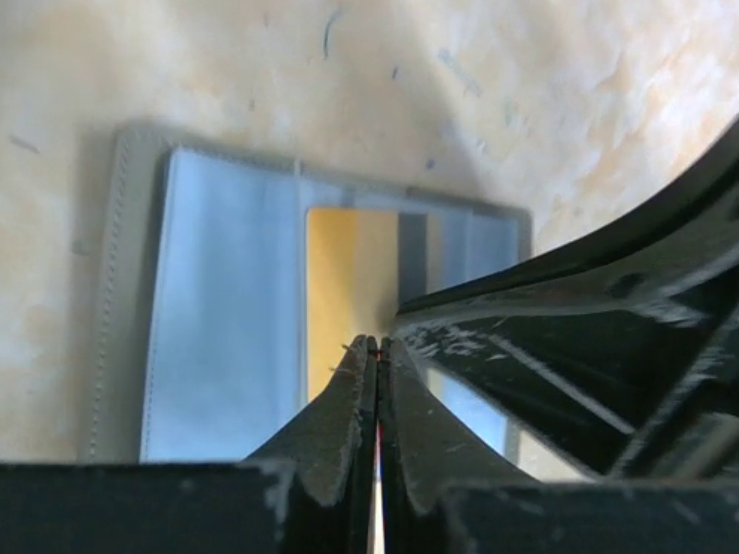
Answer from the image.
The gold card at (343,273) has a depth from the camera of 22 centimeters.
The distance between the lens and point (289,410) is 21 centimeters.
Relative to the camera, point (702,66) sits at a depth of 32 centimeters.
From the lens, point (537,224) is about 26 centimeters away.
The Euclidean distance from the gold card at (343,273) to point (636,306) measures 10 centimeters.
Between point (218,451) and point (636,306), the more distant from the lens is point (218,451).
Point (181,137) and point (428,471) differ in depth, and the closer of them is point (428,471).
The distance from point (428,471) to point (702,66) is 32 centimeters.
